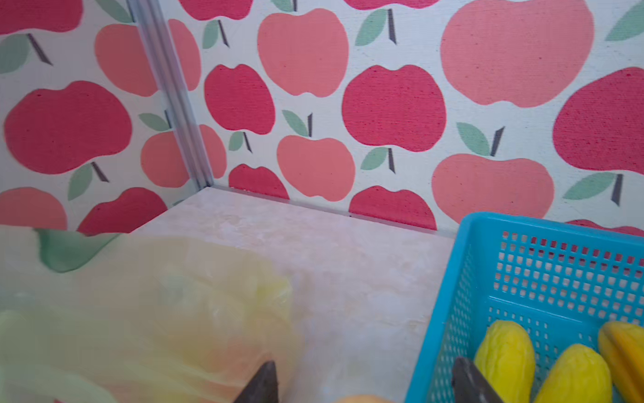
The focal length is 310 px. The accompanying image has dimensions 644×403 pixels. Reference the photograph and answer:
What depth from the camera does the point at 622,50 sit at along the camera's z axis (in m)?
0.34

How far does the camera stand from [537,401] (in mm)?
253

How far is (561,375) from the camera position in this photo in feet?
0.83

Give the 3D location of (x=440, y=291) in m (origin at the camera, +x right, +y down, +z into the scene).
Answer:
(0.116, 0.081, 0.287)

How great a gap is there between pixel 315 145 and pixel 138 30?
41.3cm

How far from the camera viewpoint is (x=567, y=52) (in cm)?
36.7

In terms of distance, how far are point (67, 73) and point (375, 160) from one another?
1.814 ft

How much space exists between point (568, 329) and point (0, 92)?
0.85m

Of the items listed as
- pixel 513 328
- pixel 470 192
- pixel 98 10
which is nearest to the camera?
pixel 513 328

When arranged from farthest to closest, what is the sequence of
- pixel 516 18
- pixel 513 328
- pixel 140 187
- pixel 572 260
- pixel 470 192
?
pixel 140 187 → pixel 470 192 → pixel 516 18 → pixel 572 260 → pixel 513 328

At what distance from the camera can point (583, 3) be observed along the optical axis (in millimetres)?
341

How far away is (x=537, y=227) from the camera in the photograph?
341mm

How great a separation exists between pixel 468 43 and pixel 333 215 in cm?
36.8

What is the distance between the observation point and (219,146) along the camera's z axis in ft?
2.55

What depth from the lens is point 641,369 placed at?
0.804 ft

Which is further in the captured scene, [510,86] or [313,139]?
[313,139]

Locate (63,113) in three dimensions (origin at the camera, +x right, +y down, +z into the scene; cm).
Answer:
(-44.1, -14.1, 60.2)

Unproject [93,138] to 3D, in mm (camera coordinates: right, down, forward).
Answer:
(-421, -110, 643)

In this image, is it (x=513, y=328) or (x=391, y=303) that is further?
(x=391, y=303)

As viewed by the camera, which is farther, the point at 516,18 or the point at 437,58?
the point at 437,58

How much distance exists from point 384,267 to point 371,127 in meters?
0.23

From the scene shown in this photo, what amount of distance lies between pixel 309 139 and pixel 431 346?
0.47 m

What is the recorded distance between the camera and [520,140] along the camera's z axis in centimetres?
43.7
